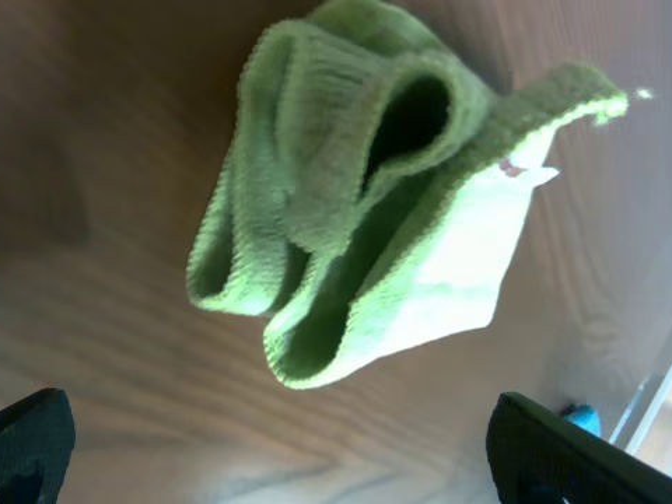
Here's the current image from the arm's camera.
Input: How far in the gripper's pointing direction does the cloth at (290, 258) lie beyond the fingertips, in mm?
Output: ~53 mm
